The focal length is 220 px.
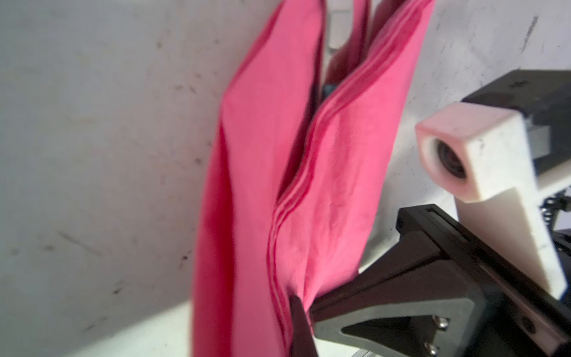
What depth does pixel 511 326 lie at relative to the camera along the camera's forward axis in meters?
0.10

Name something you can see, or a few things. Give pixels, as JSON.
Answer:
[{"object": "pink folds", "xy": [250, 193]}]

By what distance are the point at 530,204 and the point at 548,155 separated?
0.02m

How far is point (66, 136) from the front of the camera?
0.05m

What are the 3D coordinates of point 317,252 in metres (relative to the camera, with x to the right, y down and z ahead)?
(0.015, 0.033, 0.106)

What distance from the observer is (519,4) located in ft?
0.55

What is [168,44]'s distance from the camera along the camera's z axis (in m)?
0.06

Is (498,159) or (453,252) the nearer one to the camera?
(498,159)

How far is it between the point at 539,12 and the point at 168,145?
0.32 m

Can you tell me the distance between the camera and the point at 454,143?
0.271ft

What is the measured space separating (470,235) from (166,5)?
17.1cm

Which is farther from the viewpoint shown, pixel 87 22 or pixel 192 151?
pixel 192 151

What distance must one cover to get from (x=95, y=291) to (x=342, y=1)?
0.11 meters

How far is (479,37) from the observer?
0.15 meters

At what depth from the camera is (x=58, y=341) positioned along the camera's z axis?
0.07 meters

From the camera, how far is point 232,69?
0.07 m

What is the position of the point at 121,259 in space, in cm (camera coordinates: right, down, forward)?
(-5.1, 2.4, 7.0)

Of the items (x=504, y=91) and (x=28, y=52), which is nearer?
(x=28, y=52)
